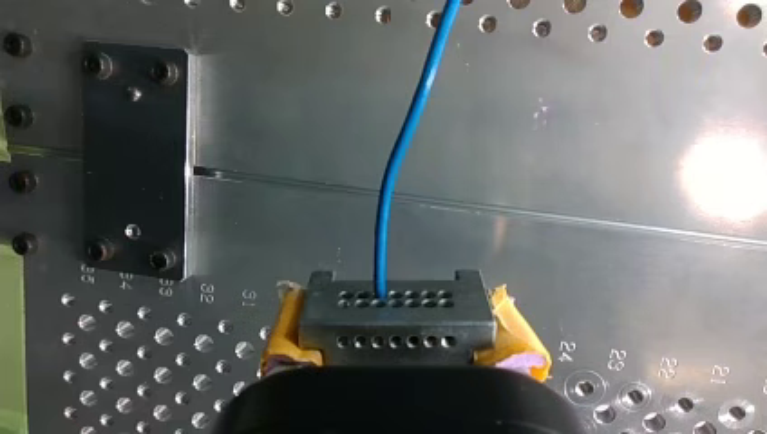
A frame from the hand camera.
### Which is nearest the camera out of the black screwed plate and the small grey holed block?
the small grey holed block

### What's the biggest dimension of the black screwed plate?
approx. 0.099 meters

